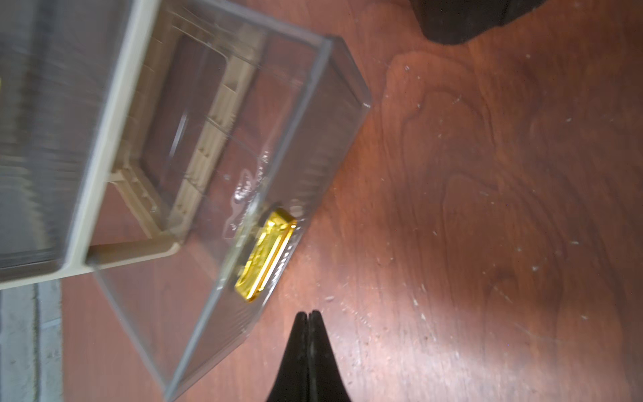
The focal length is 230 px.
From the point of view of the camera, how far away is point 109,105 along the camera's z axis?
0.411 feet

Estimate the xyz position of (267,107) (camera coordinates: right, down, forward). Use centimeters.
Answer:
(-3.5, -6.7, 17.8)

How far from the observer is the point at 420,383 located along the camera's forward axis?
0.413ft

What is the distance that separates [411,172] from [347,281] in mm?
75

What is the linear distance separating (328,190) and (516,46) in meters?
0.12

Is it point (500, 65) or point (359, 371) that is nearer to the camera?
point (500, 65)

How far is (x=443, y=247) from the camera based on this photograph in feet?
0.40

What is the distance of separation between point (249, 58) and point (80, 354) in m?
0.48

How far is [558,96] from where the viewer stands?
0.10 m

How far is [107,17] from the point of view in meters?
0.12

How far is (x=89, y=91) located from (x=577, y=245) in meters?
0.26

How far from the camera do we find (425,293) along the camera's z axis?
12.6 centimetres

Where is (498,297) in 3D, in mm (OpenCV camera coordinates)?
(92, 46, 111)

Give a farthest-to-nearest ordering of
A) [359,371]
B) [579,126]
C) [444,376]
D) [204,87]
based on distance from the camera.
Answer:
1. [204,87]
2. [359,371]
3. [444,376]
4. [579,126]

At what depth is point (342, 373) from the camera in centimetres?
14.7

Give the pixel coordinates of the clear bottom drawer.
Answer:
[306,114]

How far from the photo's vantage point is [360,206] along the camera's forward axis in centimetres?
14.4

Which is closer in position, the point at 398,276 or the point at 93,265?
the point at 398,276
